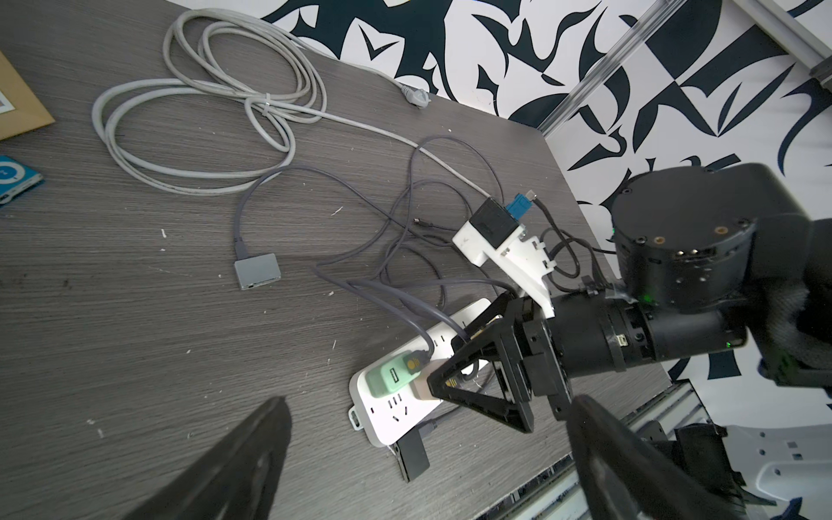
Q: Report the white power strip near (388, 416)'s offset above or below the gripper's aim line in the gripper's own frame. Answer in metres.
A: down: 0.184 metres
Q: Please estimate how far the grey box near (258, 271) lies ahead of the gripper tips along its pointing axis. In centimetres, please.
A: 20.6 centimetres
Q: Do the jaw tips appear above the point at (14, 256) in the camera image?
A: nope
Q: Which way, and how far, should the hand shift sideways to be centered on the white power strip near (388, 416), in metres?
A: left: 0.036 metres
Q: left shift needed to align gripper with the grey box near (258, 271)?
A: yep
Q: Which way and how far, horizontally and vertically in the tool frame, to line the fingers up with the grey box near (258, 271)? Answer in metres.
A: left: 0.177 metres and down: 0.072 metres
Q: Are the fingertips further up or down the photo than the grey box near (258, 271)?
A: down
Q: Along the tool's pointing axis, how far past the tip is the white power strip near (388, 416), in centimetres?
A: 12.9 centimetres
